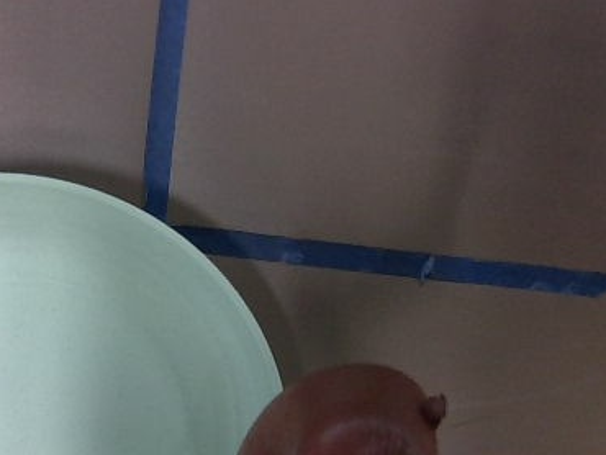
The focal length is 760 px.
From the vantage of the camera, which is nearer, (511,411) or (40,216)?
(40,216)

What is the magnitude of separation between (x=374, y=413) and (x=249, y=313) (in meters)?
0.10

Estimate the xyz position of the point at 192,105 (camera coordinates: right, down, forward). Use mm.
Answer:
(-41, -45, 281)

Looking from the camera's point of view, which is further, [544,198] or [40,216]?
[544,198]

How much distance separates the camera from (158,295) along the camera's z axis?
279 millimetres

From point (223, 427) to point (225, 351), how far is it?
0.03m

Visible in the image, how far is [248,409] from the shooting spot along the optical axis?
0.917 feet

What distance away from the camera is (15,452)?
0.928 feet

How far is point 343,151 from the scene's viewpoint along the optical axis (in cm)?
28.8

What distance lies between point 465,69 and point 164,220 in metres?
0.13

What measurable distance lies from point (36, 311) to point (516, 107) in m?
0.20

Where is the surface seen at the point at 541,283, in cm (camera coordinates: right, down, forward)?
(9.4, 2.2, 30.2)

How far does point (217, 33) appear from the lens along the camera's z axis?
0.28 m

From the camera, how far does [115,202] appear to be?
254 mm

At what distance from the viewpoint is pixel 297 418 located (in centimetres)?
17.4

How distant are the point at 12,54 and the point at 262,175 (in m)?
0.10

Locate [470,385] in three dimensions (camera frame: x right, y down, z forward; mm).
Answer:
(67, 63, 303)

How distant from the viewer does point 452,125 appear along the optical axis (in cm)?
29.2

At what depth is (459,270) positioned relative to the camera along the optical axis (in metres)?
0.30

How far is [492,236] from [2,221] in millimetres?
183
